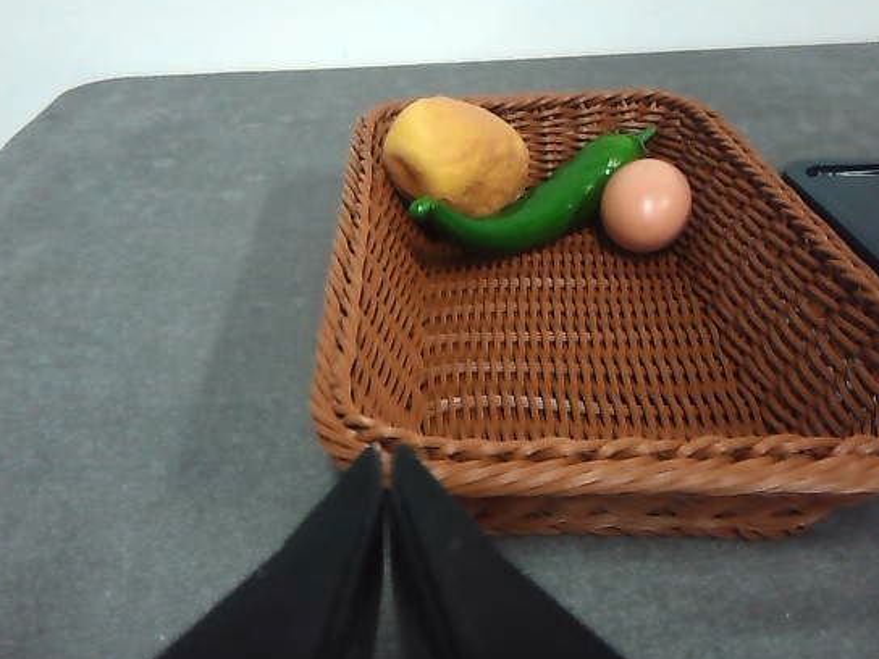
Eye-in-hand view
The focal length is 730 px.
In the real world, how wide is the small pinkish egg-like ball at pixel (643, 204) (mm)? 47 mm.
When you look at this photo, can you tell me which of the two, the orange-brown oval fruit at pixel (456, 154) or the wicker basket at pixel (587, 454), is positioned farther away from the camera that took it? The orange-brown oval fruit.
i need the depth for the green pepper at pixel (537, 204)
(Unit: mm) 379 mm.
